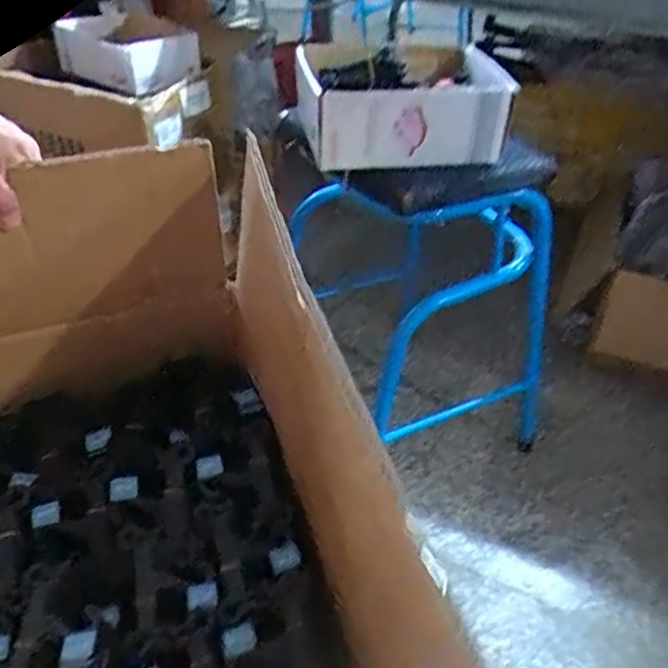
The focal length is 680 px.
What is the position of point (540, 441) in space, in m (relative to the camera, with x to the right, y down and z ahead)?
(0.346, 0.180, 1.130)

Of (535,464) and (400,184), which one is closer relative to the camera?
(400,184)

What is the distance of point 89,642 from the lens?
45.8 cm

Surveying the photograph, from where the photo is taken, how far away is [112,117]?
116.1 cm

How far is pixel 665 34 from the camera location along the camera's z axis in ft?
3.58

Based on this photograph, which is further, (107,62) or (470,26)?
(470,26)

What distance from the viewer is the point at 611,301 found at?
1168 mm

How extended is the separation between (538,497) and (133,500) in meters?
0.71

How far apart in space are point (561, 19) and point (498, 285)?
2.986 ft

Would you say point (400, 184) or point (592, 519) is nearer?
point (400, 184)

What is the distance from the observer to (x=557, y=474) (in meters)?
1.10

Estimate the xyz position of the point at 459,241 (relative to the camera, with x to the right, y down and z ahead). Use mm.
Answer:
(188, -139, 1011)

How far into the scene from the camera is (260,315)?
0.53 metres

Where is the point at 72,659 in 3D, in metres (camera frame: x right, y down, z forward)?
(-0.175, 0.217, 0.452)

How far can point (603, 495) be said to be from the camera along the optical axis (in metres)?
1.07

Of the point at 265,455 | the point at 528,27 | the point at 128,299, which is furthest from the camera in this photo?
the point at 528,27

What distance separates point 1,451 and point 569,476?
85.9 cm

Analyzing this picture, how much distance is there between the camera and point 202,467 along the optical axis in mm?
581

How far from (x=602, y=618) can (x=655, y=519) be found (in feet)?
0.63

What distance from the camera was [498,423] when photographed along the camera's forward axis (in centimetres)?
114.7

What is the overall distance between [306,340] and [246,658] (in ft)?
0.82

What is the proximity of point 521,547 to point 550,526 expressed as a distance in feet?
0.20

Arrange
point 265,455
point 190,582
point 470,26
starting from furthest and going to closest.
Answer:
1. point 470,26
2. point 265,455
3. point 190,582
